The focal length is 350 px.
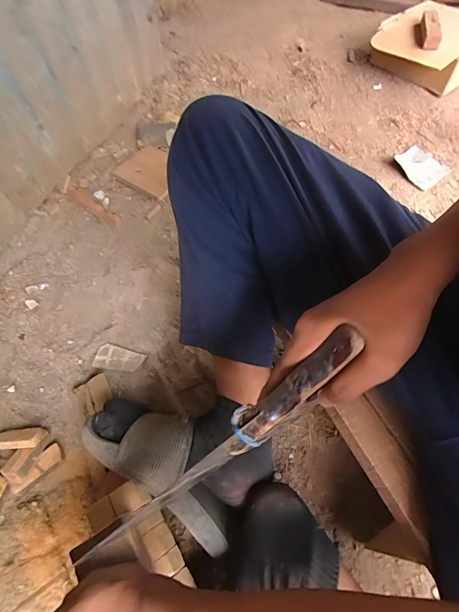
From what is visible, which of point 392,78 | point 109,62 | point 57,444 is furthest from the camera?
point 392,78

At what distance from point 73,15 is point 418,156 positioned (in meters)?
0.81

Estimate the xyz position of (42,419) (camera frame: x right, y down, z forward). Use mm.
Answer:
(-275, 166, 515)

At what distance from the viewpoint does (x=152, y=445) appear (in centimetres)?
40.5

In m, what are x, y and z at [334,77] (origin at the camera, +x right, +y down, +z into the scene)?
(0.311, -0.678, 1.044)

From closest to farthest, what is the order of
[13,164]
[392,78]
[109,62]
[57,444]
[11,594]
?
[11,594]
[57,444]
[13,164]
[109,62]
[392,78]

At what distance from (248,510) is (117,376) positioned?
0.28 metres

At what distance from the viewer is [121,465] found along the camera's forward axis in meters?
0.40

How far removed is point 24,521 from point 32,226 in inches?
19.89

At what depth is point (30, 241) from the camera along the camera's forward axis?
677 millimetres

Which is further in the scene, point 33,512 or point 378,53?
point 378,53

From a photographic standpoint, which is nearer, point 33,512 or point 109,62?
point 33,512

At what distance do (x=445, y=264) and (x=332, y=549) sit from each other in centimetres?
29.9

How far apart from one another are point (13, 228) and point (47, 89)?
27.6 cm

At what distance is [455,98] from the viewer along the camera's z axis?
3.292 feet

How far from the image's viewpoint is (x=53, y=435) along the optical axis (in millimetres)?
502

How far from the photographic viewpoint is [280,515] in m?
0.38

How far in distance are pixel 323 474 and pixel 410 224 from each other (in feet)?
1.12

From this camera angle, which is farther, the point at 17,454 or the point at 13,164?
the point at 13,164

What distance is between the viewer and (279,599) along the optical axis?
228mm

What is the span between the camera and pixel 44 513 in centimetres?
44.8

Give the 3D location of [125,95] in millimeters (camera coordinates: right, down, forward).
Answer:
(-250, -506, 843)

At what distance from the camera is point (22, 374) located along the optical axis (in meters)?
0.55
